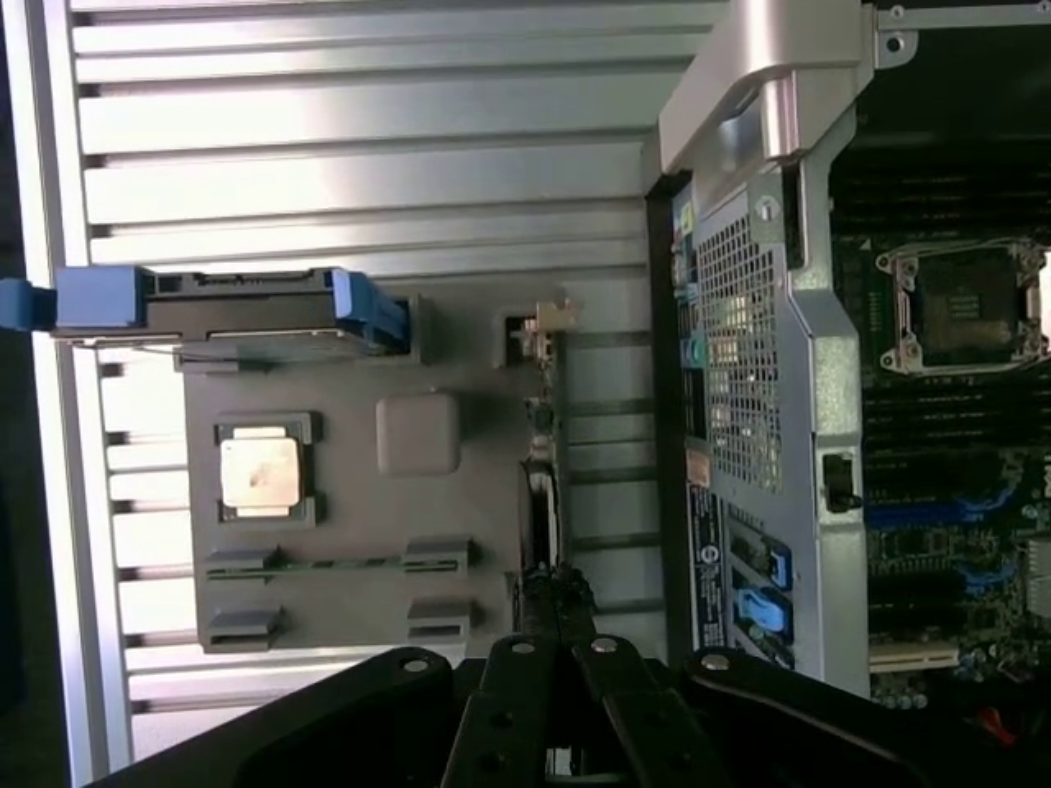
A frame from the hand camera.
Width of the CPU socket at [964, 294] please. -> 0.082 m
